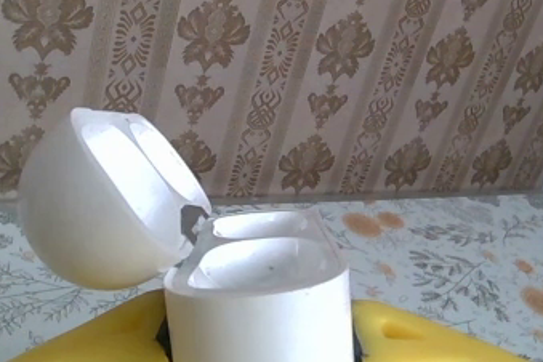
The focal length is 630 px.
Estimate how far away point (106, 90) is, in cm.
54.0
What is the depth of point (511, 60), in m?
0.726
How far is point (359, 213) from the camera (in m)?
0.651
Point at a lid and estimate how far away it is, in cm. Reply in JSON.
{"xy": [112, 202], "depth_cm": 6.8}
